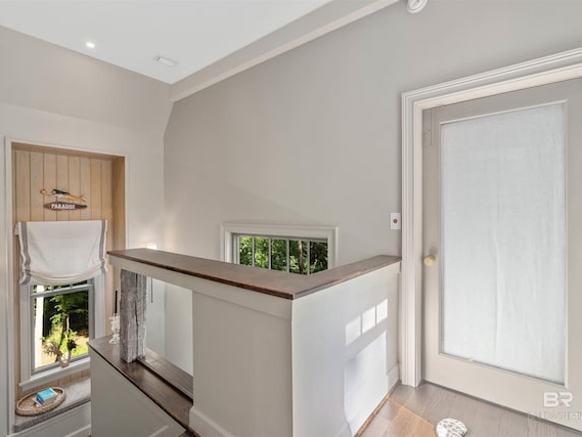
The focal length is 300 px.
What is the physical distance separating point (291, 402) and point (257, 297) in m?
0.39

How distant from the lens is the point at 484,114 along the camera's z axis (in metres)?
1.77

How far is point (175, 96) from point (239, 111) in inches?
45.6

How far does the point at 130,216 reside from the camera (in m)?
3.78

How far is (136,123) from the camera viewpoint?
3681 millimetres

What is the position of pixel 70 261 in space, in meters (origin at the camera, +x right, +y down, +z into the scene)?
(-2.60, 0.51, 3.46)

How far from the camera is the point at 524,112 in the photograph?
5.50 feet

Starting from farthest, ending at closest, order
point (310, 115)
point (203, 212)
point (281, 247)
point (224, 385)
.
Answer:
point (203, 212)
point (281, 247)
point (310, 115)
point (224, 385)

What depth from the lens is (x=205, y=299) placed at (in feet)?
4.51

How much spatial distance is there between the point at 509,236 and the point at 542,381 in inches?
30.7

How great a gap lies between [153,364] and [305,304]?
1519 millimetres

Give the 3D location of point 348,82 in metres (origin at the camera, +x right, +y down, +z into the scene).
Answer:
(0.42, -1.01, 2.23)

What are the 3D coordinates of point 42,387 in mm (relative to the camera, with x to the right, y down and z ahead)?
(-2879, 1952, 3392)

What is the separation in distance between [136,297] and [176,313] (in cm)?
197

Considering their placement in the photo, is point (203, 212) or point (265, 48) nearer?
point (265, 48)

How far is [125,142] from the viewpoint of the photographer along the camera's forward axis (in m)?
3.68

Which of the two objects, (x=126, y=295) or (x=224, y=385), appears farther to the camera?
(x=126, y=295)

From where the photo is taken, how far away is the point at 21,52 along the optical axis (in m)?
2.56

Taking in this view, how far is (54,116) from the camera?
121 inches

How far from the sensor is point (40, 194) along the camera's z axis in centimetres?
333

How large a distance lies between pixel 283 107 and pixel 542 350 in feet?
8.00

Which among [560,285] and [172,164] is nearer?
[560,285]

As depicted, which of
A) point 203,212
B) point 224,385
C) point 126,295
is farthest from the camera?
point 203,212
